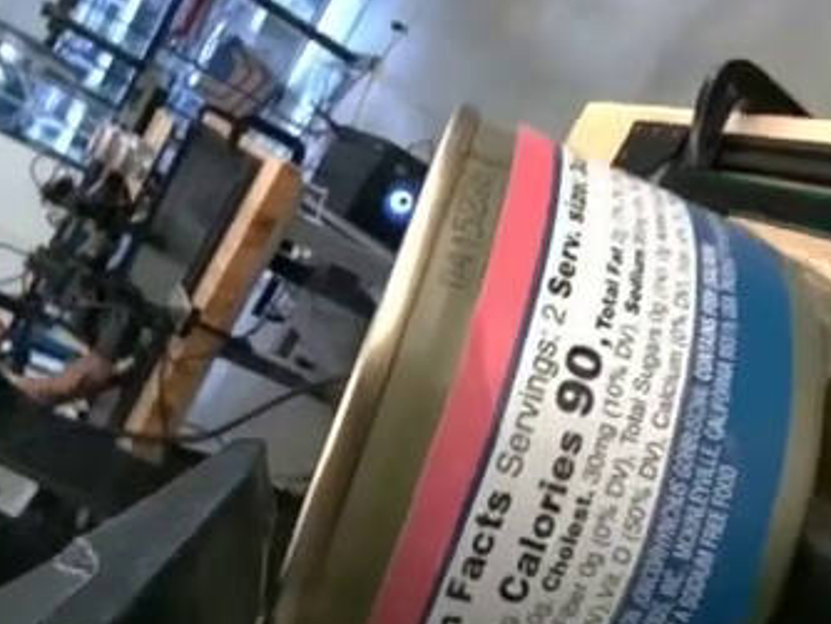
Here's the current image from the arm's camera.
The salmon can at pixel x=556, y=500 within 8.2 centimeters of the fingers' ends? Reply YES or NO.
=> YES
